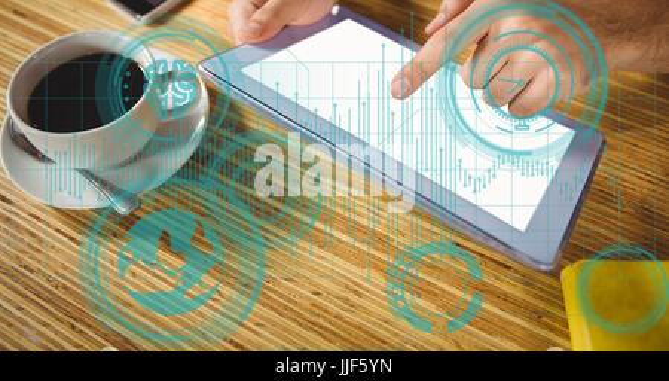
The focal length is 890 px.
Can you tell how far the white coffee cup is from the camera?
50.7 cm
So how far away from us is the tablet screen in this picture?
54.6 cm
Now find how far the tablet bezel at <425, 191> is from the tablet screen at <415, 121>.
5.0 cm
